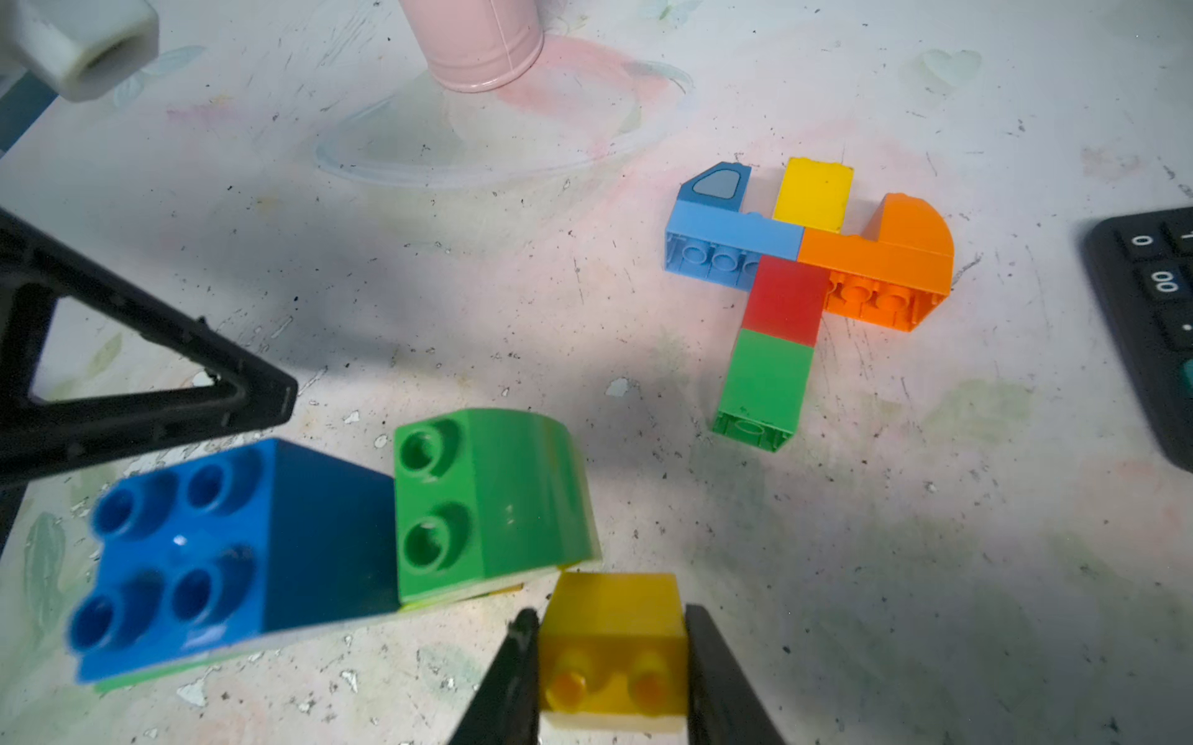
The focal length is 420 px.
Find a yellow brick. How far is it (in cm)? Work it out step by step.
Position in the image: (615, 632)
Edges: (539, 643), (687, 646)
Span in pixels = sqrt((687 - 539)**2 + (646 - 643)**2) = 148 px
Physical span ~ 2.9 cm
Depth = focal length * physical span / span in pixels = 420 * 2.9 / 148 = 8.2 cm
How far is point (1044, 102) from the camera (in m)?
0.25
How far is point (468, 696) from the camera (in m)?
0.18
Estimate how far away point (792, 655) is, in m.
0.17
